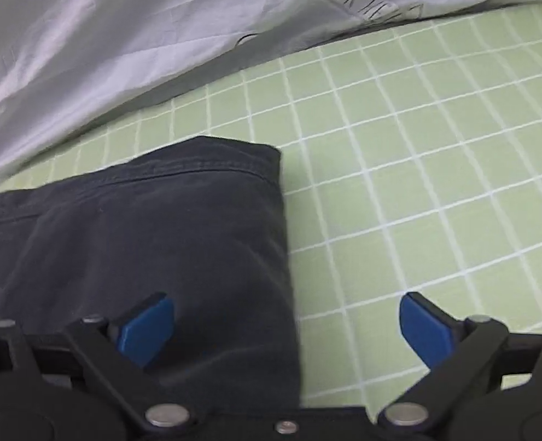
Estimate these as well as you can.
Seen from the camera, the sheet at column 472, row 173 lies at a depth of 254 millimetres.
From the viewpoint of this photo, the point at column 536, row 299 is 199 millimetres away.
The point at column 63, row 193 has a depth from the camera of 253 millimetres.
The Euclidean distance from the sheet at column 472, row 173 to the point at column 63, row 193 measures 280 millimetres.
Out of the point at column 109, row 185 and the point at column 406, row 91, the one further from the camera is the point at column 406, row 91.
Looking through the camera, the point at column 425, row 113 is about 292 millimetres away.
